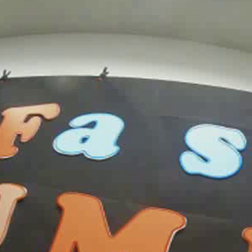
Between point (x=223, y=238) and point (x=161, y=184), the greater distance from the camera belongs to point (x=161, y=184).
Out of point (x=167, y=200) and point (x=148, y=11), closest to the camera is point (x=167, y=200).
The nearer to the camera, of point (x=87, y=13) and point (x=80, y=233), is point (x=80, y=233).
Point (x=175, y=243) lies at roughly 65.2 cm from the camera.
